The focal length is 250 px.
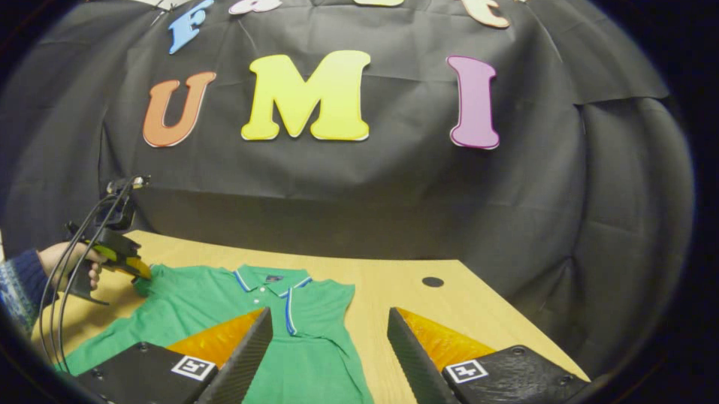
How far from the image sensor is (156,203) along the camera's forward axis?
574mm

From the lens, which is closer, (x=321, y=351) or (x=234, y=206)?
(x=321, y=351)

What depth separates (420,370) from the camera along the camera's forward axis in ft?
0.262

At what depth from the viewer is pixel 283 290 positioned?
1.406 feet

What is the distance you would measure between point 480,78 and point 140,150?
1.123 meters

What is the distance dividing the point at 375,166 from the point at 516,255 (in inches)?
20.81

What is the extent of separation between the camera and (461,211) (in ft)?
2.022

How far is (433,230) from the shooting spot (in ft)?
2.080

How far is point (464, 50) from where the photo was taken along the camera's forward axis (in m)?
0.567

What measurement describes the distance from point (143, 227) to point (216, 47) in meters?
0.785

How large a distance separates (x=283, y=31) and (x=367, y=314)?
0.910m

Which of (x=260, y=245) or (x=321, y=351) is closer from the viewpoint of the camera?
(x=321, y=351)

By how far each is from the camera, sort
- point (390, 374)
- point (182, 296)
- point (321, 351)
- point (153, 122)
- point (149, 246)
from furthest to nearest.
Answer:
point (153, 122)
point (149, 246)
point (182, 296)
point (321, 351)
point (390, 374)

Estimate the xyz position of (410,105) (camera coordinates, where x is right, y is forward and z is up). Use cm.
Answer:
(14.0, 58.0, 28.7)

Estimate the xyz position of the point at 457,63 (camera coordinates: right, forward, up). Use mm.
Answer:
(297, 542, 451)

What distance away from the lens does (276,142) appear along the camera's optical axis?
1.923 ft

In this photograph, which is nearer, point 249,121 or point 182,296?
point 182,296

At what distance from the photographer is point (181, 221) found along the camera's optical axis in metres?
0.591

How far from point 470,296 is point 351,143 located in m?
0.499

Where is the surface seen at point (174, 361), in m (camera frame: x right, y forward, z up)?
(-0.069, 0.051, -0.071)

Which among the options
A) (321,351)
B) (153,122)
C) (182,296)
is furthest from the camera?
(153,122)

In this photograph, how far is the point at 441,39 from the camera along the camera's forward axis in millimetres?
574

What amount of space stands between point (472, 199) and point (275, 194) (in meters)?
0.528
